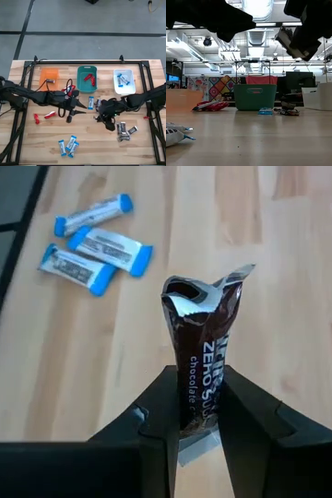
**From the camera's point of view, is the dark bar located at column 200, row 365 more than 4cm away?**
Yes.

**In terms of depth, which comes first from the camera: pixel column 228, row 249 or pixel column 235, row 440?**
pixel column 235, row 440

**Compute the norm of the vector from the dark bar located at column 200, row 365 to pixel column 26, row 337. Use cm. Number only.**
26.5

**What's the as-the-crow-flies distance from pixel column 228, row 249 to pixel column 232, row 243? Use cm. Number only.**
0.7

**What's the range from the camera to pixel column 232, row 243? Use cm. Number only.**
26.9

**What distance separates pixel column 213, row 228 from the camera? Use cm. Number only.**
28.2

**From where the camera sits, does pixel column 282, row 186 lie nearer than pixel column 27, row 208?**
Yes.

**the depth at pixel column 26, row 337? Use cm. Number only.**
30.1

